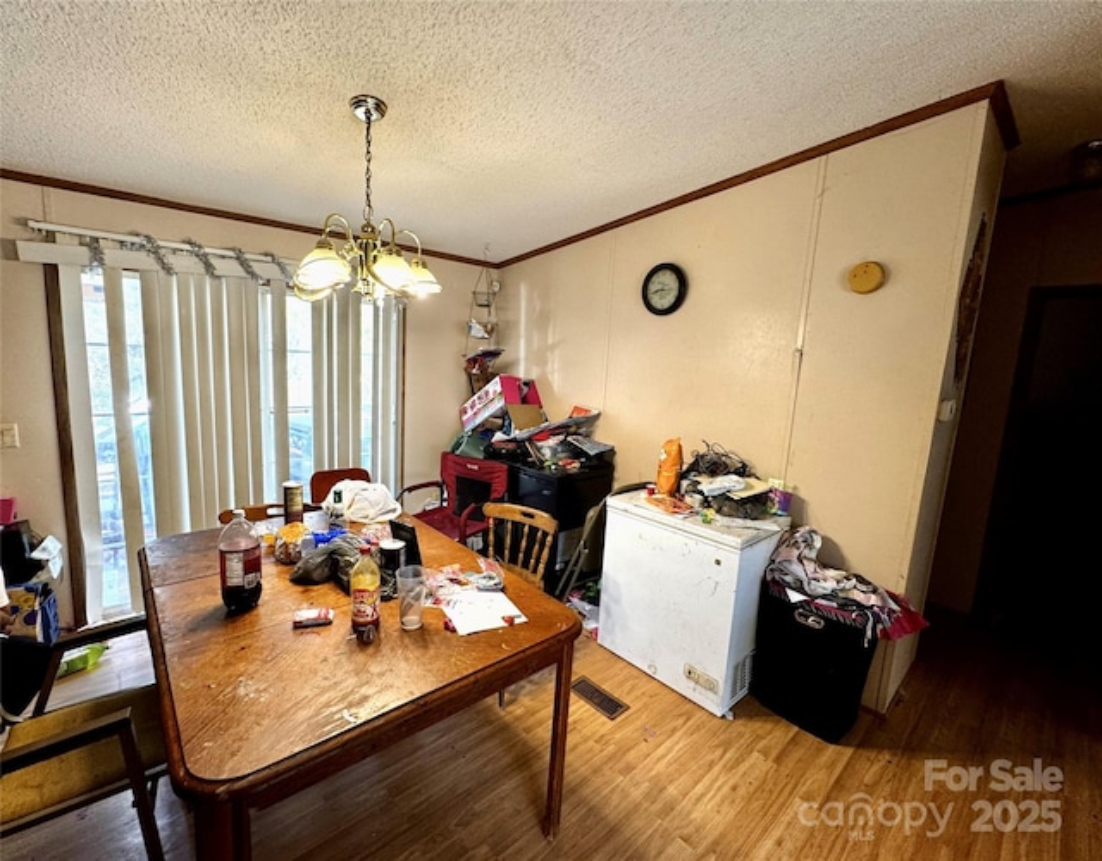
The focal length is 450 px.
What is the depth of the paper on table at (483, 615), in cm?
137.3
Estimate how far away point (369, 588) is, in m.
1.200
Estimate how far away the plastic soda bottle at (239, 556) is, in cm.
130.0
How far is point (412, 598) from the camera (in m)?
1.303
